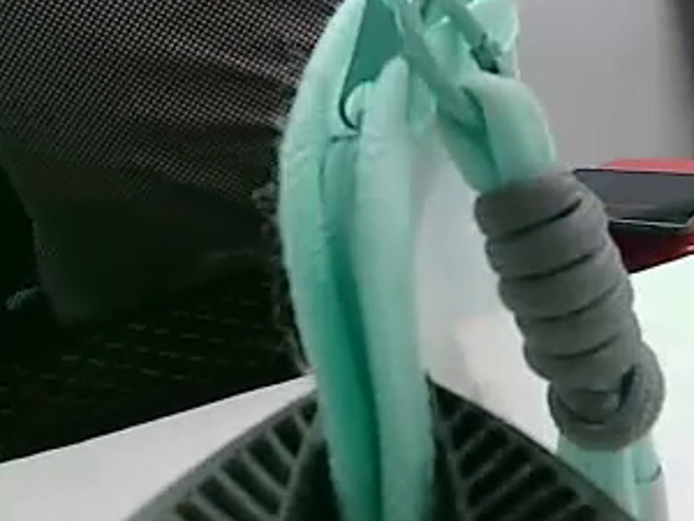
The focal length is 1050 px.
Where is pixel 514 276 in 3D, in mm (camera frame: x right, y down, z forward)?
(20, 2, 125)

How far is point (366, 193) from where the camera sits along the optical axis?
4.59 inches

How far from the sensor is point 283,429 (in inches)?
4.82

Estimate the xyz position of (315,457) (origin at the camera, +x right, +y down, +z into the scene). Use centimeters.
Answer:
(-0.3, 2.1, 11.7)

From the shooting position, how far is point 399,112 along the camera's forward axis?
119 millimetres

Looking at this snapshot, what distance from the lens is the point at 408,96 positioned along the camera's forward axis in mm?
119

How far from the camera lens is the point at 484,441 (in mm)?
120

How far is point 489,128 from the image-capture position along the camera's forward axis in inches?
4.84

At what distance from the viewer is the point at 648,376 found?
5.12 inches

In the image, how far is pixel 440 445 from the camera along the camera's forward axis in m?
0.12

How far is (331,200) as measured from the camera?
118 mm
